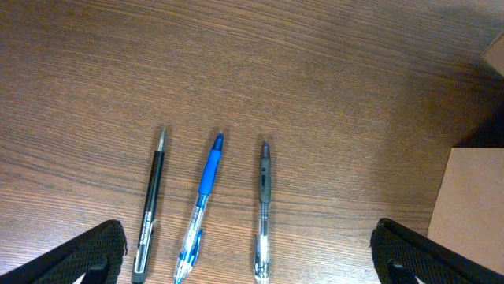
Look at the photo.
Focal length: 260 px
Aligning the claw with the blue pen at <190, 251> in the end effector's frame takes 5.5 cm left and 11.4 cm down.
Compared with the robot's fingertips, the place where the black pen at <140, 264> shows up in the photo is lower.
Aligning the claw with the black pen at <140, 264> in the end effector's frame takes 9.7 cm left and 12.0 cm down.
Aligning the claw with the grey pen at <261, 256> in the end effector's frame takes 0.9 cm right and 12.4 cm down.
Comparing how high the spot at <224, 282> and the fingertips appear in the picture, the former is lower.
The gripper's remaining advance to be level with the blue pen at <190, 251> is 9.0 cm.
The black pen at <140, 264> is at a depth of 22.0 cm.
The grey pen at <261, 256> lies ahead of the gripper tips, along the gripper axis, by 9.3 cm.
